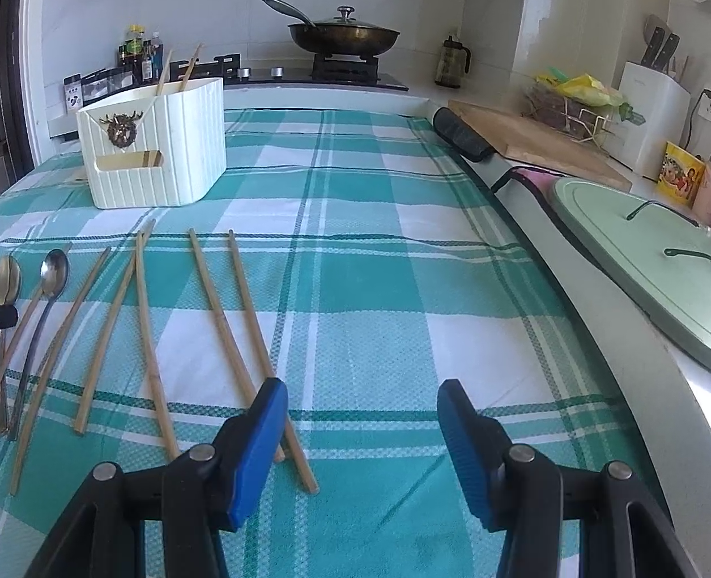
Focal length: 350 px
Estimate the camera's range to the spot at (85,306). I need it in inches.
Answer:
~8.4 in
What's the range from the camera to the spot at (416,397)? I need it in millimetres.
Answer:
~190 mm
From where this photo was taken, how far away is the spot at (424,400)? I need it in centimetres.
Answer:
~18.9 cm
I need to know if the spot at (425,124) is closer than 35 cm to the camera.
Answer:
no
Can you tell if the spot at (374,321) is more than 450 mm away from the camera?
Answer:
no
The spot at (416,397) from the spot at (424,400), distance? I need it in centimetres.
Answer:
~0.5 cm
